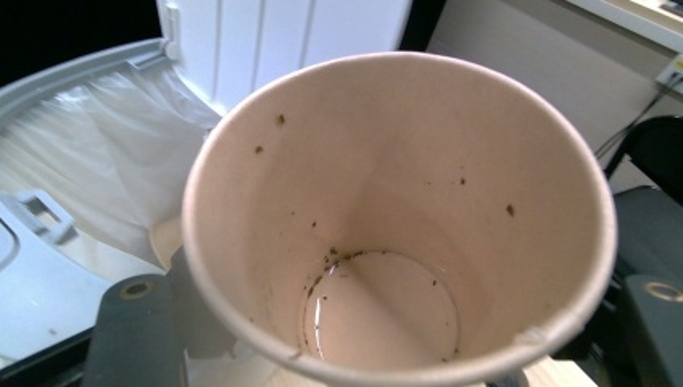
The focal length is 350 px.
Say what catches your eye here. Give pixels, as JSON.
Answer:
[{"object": "cup", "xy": [398, 218]}]

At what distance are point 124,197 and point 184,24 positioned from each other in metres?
0.140

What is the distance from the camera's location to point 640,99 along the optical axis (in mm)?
1133

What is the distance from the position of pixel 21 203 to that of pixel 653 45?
4.877 ft

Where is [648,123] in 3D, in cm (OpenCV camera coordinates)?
(59.3, -13.5, 67.1)

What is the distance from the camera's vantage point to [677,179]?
0.673 meters

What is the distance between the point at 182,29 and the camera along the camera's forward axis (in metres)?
0.232

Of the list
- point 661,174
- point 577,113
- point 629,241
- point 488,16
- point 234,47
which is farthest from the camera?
point 488,16

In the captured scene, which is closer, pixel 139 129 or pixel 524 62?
pixel 139 129

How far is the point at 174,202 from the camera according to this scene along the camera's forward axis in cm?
31.5

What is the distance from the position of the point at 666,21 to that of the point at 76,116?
56.85 inches

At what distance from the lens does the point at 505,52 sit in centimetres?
140.7

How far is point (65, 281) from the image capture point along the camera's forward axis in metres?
0.127

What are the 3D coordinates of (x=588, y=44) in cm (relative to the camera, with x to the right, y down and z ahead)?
(84.5, -50.7, 118.5)

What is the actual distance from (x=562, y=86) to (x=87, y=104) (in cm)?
150.3

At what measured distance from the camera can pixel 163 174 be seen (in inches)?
11.64

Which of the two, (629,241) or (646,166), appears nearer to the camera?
(646,166)

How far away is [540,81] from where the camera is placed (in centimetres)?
135.6
